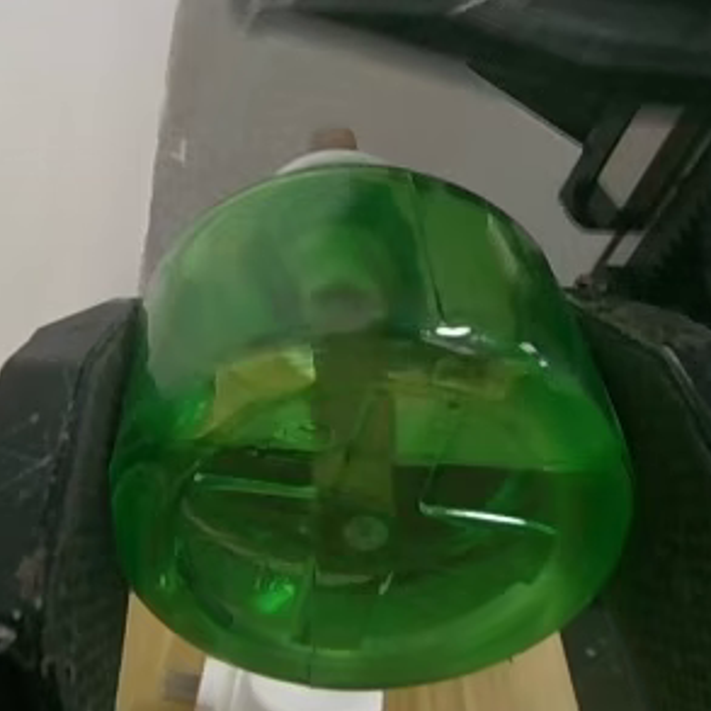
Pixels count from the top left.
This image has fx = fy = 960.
<question>How wide is the green bottle at (372, 493), for grasping purposes, in centimeters?</question>
<answer>approx. 3.9 centimeters</answer>
